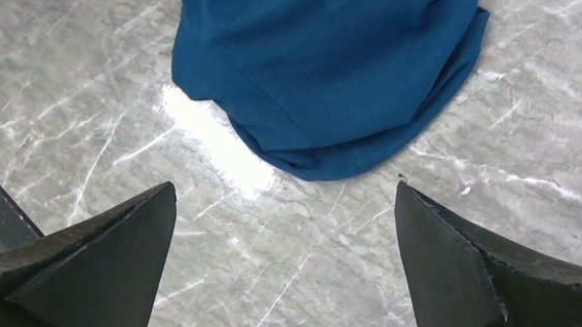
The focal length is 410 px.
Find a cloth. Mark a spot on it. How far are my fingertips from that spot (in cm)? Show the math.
Where the fingertips would meet: pixel (282, 193), depth ≈ 14.9 cm
Cloth: pixel (332, 30), depth ≈ 24.7 cm
Forward = object depth - fingertip depth = 24.7 - 14.9 = 9.8 cm
Right of the fingertips ≈ 2.7 cm
Down from the fingertips ≈ -8.8 cm
Total distance = √(forward² + right² + down²) = √(9.8² + 2.7² + (-8.8)²) = 13.4 cm
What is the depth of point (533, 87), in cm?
27.6
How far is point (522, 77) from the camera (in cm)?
27.8
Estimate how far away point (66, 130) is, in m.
0.379
